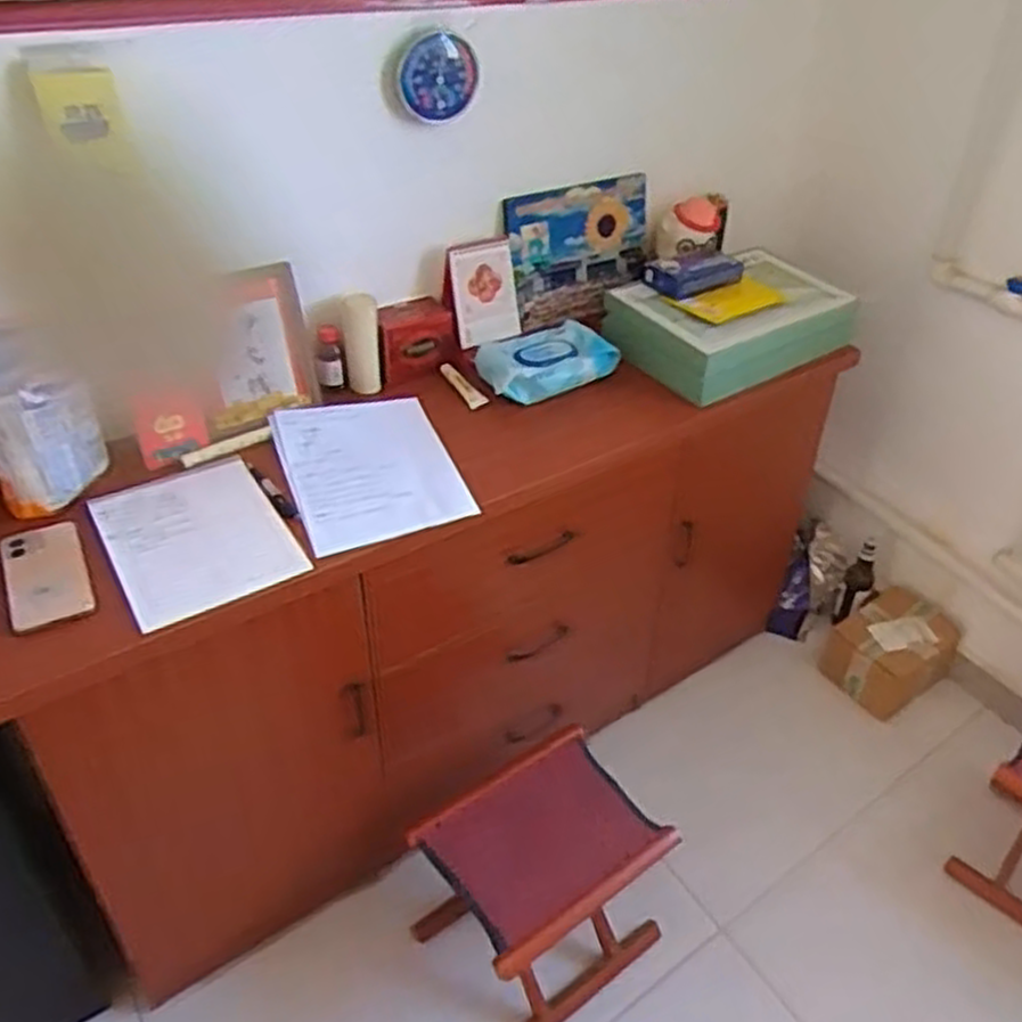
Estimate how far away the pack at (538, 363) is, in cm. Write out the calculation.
Opposite edges: (485, 381), (613, 344)
Actual span: about 20.9 cm
Apparent span = sqrt((613 - 485)^2 + (381 - 344)^2) = 133 px
Focal length: about 890 px
Depth = focal length * actual span / apparent span = 890 * 20.9 / 133 = 139.9 cm
